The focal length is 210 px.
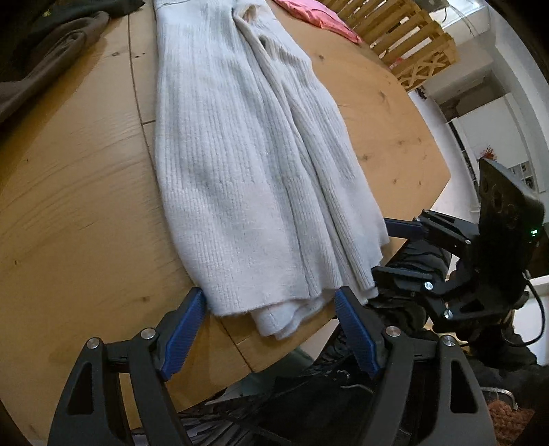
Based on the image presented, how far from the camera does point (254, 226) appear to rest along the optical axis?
0.127 metres

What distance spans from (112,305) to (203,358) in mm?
65

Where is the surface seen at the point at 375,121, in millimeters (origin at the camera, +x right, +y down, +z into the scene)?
(165, -176, 279)

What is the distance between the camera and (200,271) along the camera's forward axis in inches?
4.35

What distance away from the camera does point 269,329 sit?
122 mm

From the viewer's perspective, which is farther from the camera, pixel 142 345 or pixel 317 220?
pixel 317 220

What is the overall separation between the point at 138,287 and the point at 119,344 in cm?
4.7

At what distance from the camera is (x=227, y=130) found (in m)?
0.131

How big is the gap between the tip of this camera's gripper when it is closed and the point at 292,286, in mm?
14

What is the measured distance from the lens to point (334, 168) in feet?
0.537

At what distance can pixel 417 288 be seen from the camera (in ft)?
0.367

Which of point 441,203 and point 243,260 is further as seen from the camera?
point 441,203

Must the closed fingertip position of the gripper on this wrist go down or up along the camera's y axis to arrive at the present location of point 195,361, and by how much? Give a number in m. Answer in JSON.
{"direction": "down", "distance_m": 0.047}

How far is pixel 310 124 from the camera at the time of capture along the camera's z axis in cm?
16.0

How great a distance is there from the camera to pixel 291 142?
5.77 inches

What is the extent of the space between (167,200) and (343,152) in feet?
0.481

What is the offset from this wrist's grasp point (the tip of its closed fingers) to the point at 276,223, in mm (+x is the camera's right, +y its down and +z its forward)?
(3, -39, 6)

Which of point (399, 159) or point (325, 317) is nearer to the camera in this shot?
point (325, 317)

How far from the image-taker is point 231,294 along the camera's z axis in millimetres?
113

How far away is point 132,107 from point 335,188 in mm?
174

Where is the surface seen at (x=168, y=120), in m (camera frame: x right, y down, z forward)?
(-0.071, -0.075, 0.117)

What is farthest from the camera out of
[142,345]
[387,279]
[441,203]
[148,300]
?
[441,203]

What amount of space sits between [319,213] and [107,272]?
145 mm

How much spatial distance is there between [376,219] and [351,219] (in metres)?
0.036

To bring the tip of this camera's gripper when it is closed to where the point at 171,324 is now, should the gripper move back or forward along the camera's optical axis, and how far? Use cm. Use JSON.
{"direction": "back", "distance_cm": 5.3}

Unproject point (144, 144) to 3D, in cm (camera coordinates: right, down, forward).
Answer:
(-8.9, -6.0, 11.9)

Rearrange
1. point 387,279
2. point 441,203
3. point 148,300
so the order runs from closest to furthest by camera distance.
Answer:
1. point 148,300
2. point 387,279
3. point 441,203
